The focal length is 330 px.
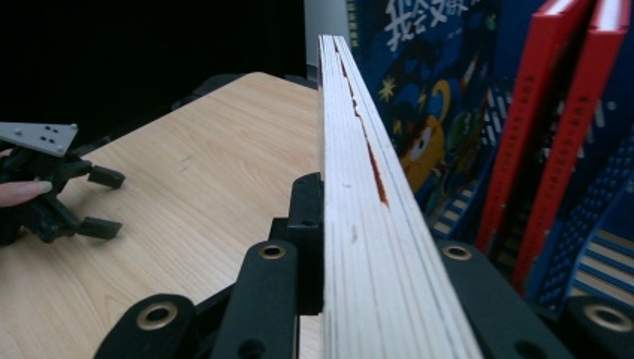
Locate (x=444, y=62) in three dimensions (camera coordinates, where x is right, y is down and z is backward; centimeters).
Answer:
(10.5, -9.6, -26.4)

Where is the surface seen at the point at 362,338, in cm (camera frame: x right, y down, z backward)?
(0.7, 2.4, -4.9)

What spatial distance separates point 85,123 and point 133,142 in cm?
108.8

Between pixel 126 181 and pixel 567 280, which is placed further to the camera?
pixel 126 181

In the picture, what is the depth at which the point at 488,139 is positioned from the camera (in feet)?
1.28

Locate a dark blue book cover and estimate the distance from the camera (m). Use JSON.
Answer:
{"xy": [417, 96], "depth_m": 0.250}

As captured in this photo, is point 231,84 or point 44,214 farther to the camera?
point 231,84

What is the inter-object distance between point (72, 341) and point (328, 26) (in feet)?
5.80

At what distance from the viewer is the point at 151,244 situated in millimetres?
380

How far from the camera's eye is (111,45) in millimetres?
1318

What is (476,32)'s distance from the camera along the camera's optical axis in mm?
290

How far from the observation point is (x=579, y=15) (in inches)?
7.01

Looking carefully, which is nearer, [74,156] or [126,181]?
[74,156]

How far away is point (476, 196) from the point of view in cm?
28.3

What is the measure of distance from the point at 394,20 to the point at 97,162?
50.1 centimetres

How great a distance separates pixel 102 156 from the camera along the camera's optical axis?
0.52 m

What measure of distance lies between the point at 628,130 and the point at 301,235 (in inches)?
13.70

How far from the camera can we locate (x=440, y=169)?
12.93 inches
